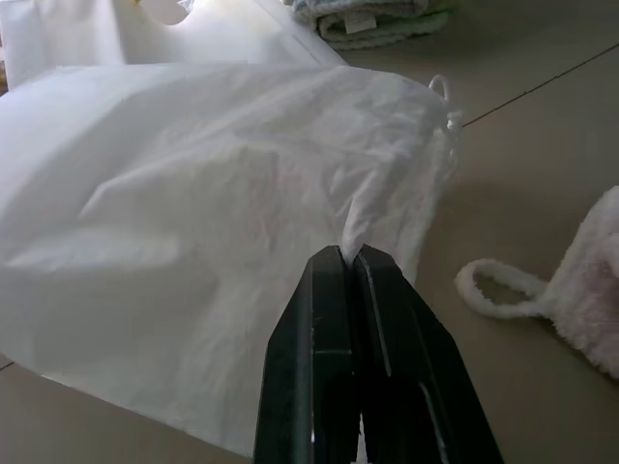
> Of pixel (586, 331) and pixel (391, 346), which sits deeper in the scene?
Pixel (586, 331)
> Of pixel (604, 393) and pixel (303, 23), which sits deeper in the scene?
Pixel (303, 23)
> Of pixel (587, 220) and pixel (543, 347), which sits deeper in the scene?
Pixel (587, 220)
> Depth to pixel (539, 304), please. (Unit: metres)
0.166 meters
> Pixel (303, 23) and pixel (543, 347): distance (metres)?
0.310 meters
